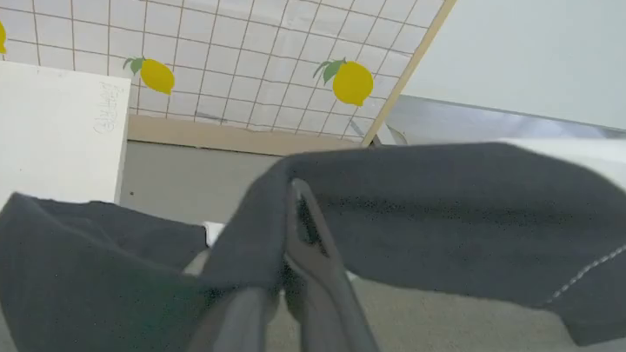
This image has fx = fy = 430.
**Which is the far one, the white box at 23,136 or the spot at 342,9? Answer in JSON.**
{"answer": "spot at 342,9"}

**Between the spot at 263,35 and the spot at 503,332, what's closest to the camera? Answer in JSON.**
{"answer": "spot at 503,332"}

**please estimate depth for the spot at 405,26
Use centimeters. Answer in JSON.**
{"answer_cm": 70.0}

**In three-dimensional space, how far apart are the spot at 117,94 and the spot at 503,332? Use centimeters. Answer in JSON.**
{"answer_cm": 58.5}

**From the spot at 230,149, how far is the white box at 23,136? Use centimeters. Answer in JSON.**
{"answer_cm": 37.1}

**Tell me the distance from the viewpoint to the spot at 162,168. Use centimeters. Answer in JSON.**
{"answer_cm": 74.9}

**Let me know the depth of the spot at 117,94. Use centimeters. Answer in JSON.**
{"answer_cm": 62.7}

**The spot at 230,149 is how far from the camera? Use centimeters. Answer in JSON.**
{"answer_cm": 81.8}

